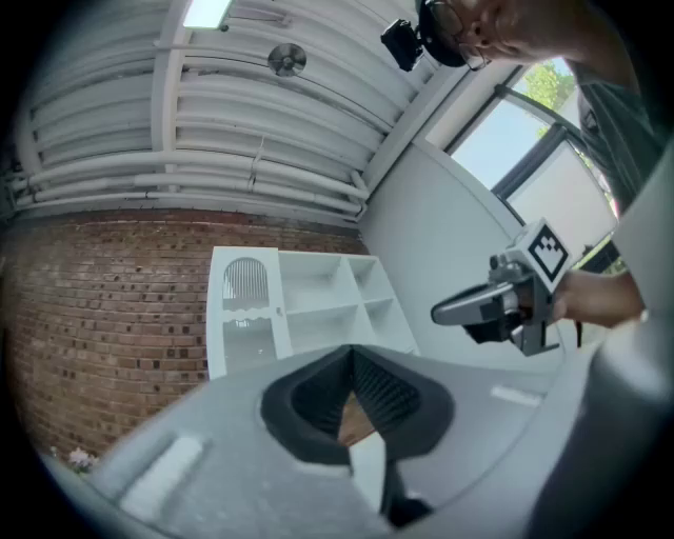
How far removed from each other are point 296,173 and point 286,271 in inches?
28.07

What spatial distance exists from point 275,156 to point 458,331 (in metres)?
1.963

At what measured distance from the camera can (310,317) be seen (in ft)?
2.623

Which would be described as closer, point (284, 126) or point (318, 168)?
point (284, 126)

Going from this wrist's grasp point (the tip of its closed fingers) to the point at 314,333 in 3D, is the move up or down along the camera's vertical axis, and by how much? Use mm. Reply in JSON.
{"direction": "down", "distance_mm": 331}

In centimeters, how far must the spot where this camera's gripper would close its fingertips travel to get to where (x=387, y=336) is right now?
103.6

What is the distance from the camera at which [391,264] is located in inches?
55.75

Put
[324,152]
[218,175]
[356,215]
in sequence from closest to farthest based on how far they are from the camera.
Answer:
1. [218,175]
2. [324,152]
3. [356,215]

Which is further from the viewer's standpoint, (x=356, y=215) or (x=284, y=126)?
(x=356, y=215)

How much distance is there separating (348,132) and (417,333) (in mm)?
1822

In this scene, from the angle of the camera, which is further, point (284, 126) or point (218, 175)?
point (284, 126)

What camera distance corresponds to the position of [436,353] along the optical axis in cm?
101.6

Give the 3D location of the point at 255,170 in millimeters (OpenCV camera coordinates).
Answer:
(-585, -663, 893)

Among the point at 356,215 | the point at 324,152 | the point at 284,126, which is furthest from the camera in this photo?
the point at 356,215

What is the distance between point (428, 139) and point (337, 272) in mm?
1344

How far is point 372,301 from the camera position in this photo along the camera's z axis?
0.918m

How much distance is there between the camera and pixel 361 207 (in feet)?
4.916

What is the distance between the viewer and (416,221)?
1.196 metres

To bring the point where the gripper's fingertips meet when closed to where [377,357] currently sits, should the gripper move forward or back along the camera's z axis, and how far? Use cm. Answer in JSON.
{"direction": "back", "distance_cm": 2.0}

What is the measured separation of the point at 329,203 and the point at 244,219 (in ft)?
2.364

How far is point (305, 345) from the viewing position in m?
0.827

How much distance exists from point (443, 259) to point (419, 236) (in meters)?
0.271

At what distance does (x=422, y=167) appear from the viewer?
1109 millimetres

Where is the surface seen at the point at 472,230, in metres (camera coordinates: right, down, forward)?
(0.846, -0.249, 0.852)

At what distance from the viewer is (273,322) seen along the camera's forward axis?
0.590m

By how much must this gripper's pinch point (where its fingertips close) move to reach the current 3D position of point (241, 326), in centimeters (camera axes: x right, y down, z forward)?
(-39.7, 17.5, 42.5)

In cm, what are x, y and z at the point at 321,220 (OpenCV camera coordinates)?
(-21.0, -48.7, 157.5)
